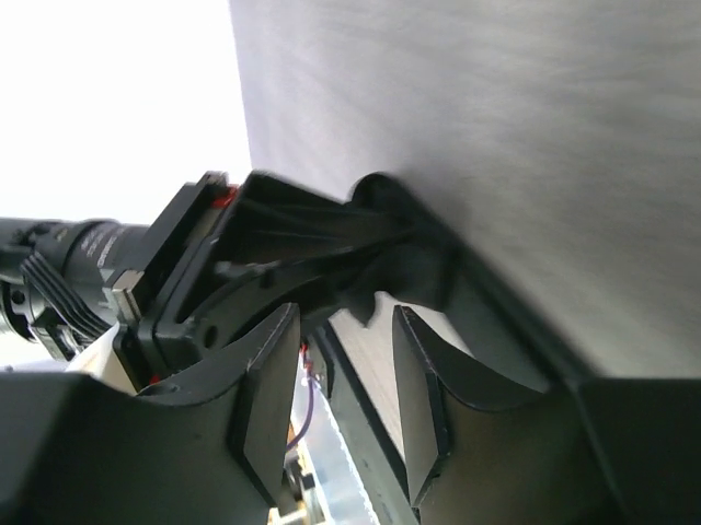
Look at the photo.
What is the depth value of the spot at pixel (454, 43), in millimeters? 157 millimeters
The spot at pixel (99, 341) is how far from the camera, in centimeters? 13.8 centimeters
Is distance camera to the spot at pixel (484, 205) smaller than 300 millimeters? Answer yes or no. yes
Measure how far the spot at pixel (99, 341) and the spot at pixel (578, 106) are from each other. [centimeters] 16.0 centimeters
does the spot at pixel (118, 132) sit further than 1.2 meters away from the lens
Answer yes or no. no
